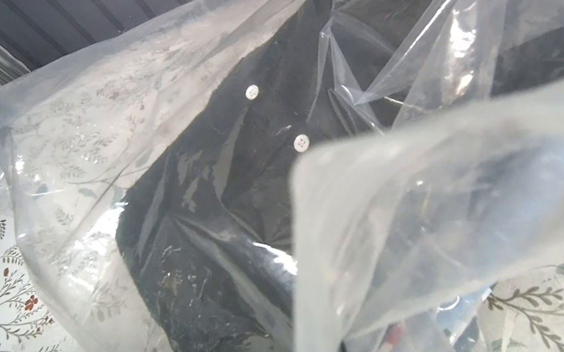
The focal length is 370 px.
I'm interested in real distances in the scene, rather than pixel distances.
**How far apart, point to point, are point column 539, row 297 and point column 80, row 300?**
approximately 14.7 inches

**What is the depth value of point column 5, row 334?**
approximately 15.6 inches

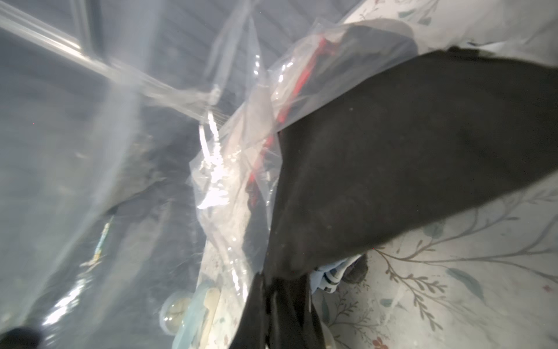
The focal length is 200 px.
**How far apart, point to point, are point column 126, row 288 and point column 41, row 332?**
approximately 6.4 inches

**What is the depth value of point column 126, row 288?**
approximately 21.2 inches

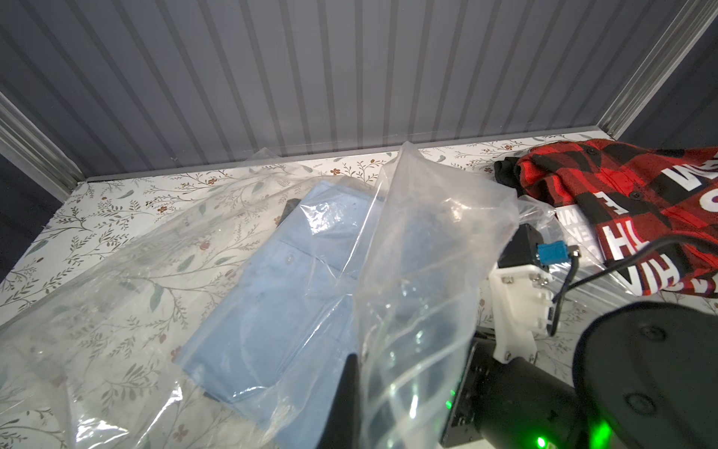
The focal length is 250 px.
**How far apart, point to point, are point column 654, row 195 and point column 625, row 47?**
approximately 12.6 inches

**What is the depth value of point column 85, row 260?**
approximately 14.9 inches

